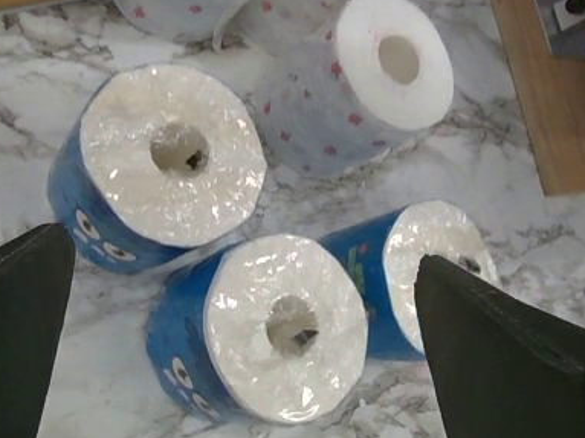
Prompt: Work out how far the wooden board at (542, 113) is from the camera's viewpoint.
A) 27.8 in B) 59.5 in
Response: A)

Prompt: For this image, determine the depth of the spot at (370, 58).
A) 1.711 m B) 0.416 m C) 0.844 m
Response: B)

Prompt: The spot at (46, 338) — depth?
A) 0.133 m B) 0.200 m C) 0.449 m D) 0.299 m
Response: A)

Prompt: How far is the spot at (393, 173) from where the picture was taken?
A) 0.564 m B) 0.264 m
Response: A)

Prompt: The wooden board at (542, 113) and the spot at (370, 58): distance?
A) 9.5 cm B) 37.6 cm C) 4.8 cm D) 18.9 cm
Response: B)

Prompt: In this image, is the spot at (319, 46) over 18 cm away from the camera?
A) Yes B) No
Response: A)

